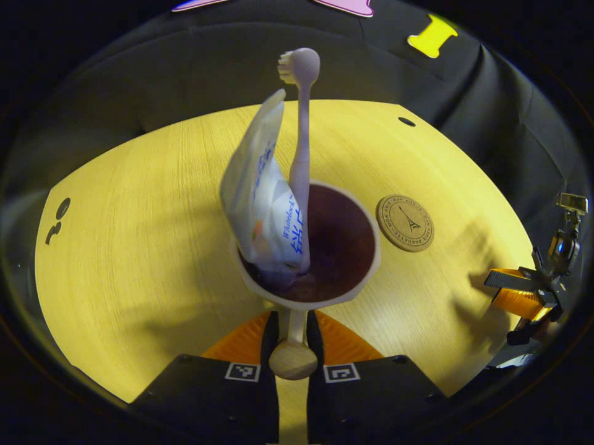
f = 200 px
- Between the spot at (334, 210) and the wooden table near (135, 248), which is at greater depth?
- The wooden table near (135, 248).
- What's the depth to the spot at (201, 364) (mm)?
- 58 millimeters.
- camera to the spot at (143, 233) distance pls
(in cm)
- 17.6 centimeters.
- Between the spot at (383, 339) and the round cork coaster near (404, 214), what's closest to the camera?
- The spot at (383, 339).
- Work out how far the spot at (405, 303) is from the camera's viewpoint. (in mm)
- 175 millimeters.
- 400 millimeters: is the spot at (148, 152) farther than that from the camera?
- Nope.
